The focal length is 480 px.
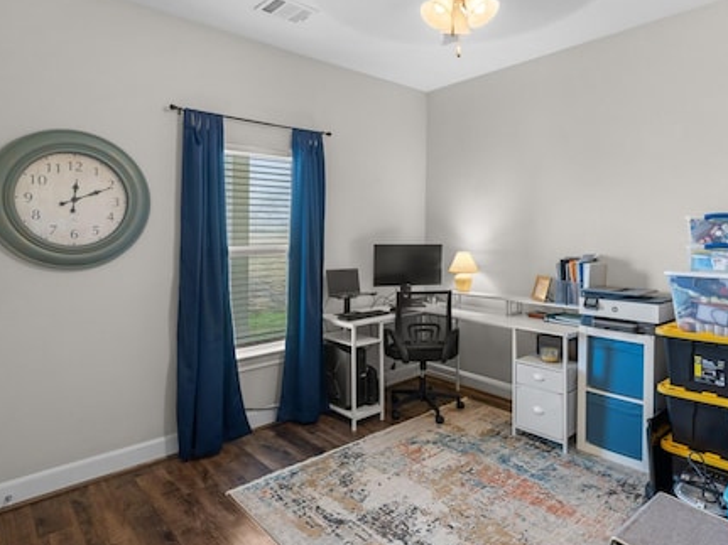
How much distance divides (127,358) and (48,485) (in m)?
0.72

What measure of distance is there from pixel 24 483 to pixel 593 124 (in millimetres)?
4055

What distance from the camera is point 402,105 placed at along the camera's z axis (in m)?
4.28

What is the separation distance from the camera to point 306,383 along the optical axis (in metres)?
3.56

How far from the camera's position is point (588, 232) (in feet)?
11.0

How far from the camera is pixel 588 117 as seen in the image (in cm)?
328

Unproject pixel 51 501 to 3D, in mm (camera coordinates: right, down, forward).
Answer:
(-1607, 1179, 2679)

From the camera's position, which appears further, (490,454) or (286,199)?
(286,199)

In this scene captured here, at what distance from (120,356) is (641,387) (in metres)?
3.04

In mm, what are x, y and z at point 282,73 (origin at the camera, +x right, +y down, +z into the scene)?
(-583, -1465, 3462)

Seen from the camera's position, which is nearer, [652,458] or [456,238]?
[652,458]

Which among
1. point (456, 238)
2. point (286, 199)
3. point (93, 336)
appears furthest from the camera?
point (456, 238)

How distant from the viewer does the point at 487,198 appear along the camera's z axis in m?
4.01

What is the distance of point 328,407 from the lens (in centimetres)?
374

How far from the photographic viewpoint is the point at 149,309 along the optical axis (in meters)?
3.02

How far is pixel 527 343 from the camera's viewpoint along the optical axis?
3.74 metres

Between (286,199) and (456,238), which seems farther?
(456,238)

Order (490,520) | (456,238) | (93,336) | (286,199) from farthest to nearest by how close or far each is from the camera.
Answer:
(456,238), (286,199), (93,336), (490,520)

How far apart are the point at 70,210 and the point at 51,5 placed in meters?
1.09

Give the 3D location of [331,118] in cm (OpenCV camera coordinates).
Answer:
(-25, -124, 378)

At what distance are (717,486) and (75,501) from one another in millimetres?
3265

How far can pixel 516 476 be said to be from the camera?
9.13 feet

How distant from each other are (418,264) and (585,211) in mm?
1370
